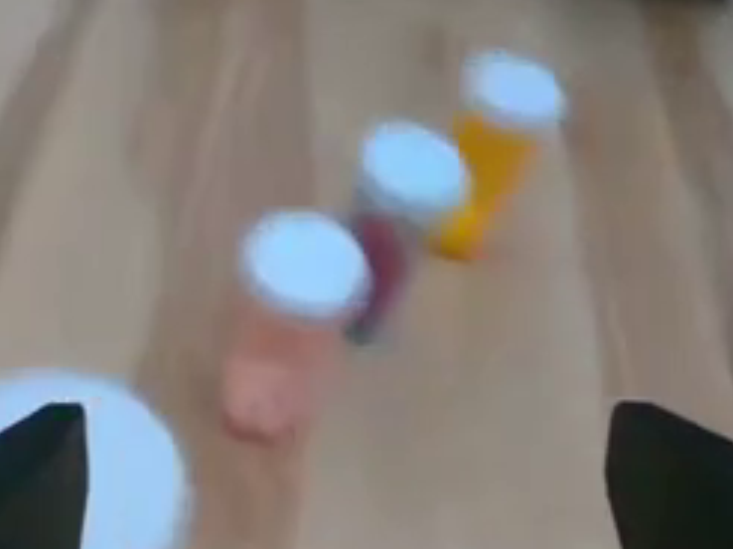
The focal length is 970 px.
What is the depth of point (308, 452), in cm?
24.9
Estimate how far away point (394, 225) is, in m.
0.238
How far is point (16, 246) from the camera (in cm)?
27.6
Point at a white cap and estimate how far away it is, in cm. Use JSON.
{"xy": [302, 261], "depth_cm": 20.8}
